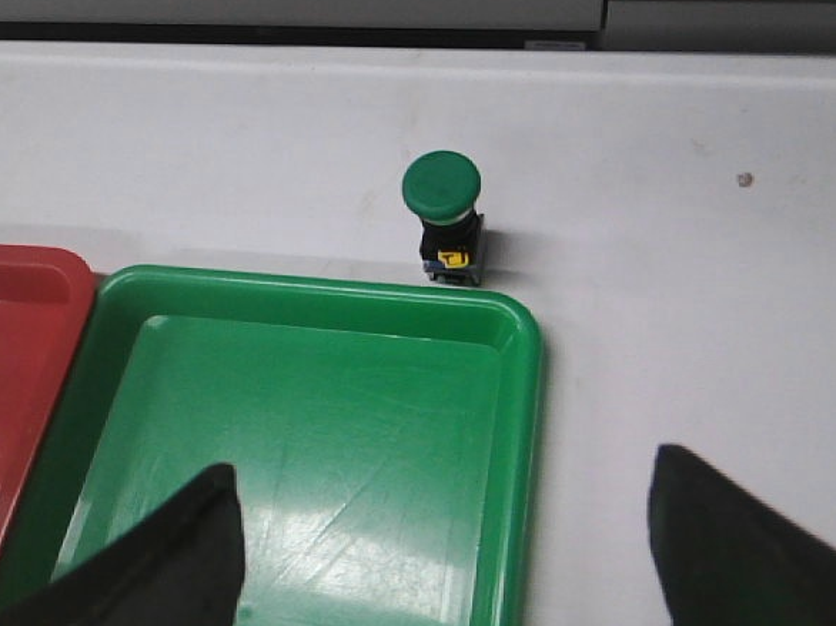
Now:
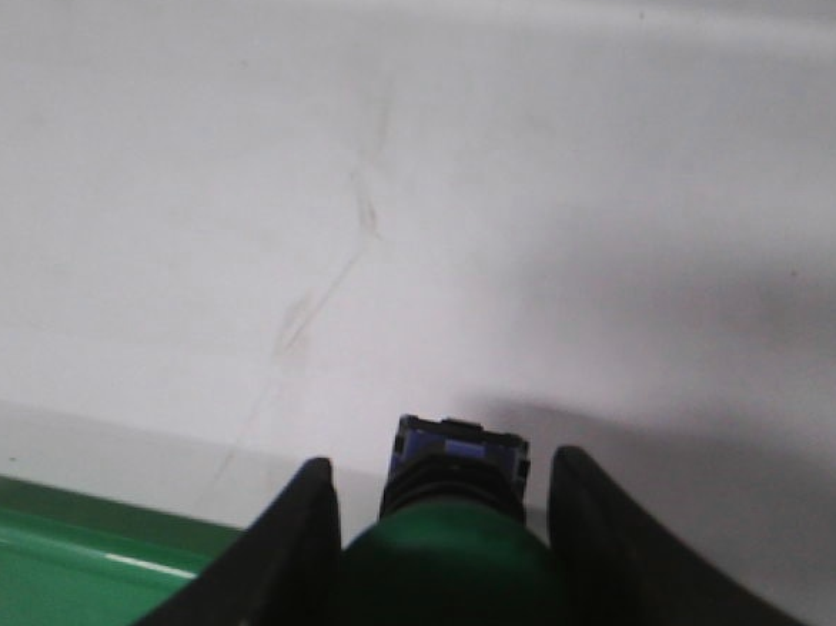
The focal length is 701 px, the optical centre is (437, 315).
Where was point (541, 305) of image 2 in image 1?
[490, 184]
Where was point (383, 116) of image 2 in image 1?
[412, 114]
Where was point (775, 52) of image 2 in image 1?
[589, 81]
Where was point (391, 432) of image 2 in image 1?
[416, 244]
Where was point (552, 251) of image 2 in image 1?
[495, 161]
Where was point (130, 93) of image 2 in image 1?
[289, 113]
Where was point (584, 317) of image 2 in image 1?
[511, 187]
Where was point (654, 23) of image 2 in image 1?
[535, 73]
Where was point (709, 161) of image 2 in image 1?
[564, 122]
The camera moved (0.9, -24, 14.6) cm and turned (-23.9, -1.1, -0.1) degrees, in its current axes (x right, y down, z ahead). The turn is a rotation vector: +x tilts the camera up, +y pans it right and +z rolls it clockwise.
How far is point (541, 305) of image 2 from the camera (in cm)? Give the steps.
Match in image 1: (490, 184)
Lens distortion: small
Without the rotation = (490, 184) rotated by (23.9, 1.1, 0.1) degrees = (516, -167)
Shift in y = -167 - 305 = -472 px
Pixels from centre = -167 - 315 = -482 px
Depth = (focal length * move down - pixels from centre * move ahead) / shift = (701 * (-24) - (-482) * 14.6) / (-472) = (-16824 - (-7037.2)) / (-472) = -9786.8 / (-472) = 20.7 cm
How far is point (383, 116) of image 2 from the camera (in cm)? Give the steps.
Match in image 1: (412, 114)
Lens distortion: small
Without the rotation = (412, 114) rotated by (23.9, 1.1, 0.1) degrees = (422, -271)
Shift in y = -271 - 116 = -387 px
Pixels from centre = -271 - 315 = -586 px
Depth = (focal length * move down - pixels from centre * move ahead) / shift = (701 * (-24) - (-586) * 14.6) / (-387) = (-16824 - (-8555.6)) / (-387) = -8268.4 / (-387) = 21.4 cm
